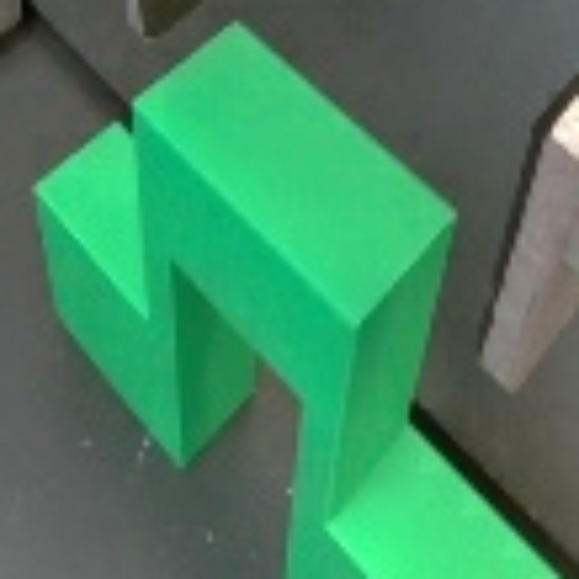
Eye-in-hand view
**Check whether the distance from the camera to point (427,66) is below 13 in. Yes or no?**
yes

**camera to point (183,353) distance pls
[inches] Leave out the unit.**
8.4

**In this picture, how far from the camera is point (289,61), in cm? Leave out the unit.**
27.7

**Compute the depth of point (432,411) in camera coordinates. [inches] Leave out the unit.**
9.7

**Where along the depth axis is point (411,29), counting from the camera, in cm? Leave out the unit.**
25.6

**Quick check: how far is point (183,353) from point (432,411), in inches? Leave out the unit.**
3.1

